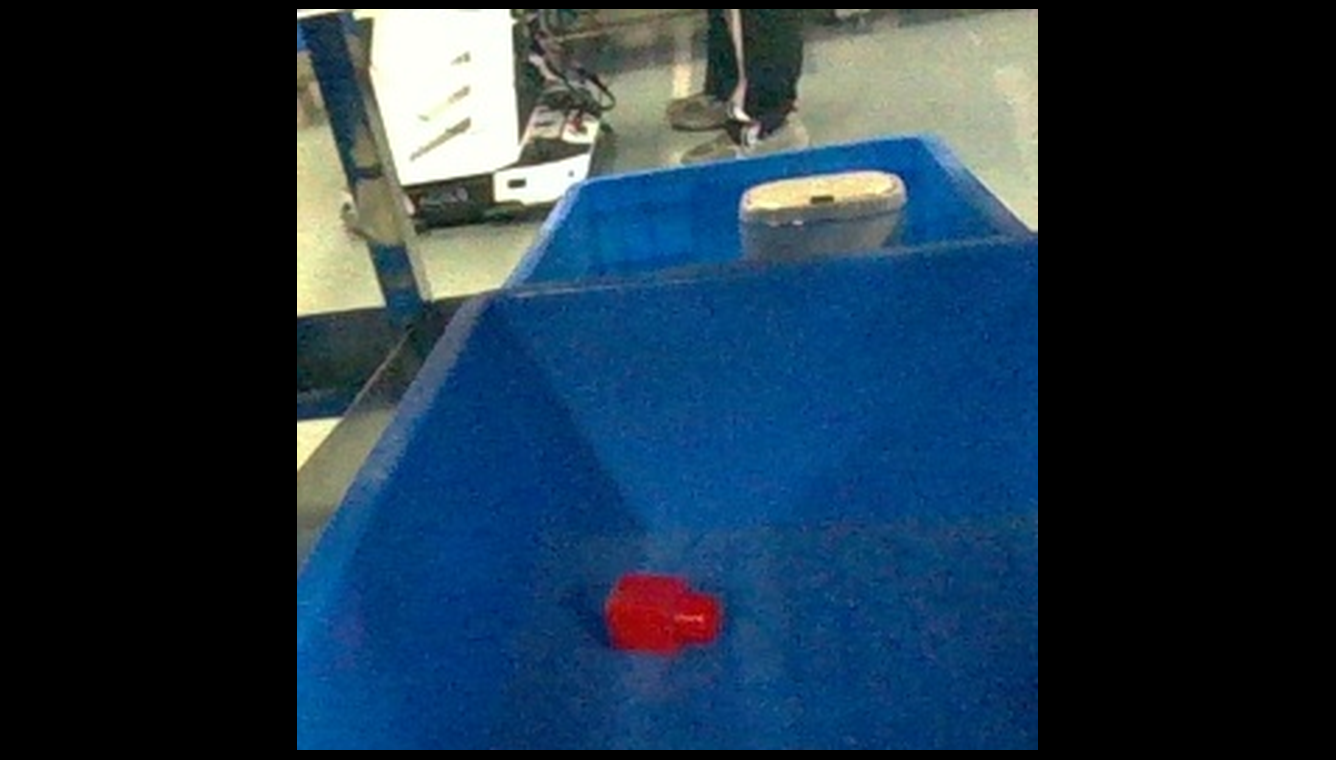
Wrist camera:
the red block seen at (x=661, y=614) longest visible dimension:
6.7 centimetres
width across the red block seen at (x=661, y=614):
4.6 centimetres
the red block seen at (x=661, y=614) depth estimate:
61.9 centimetres
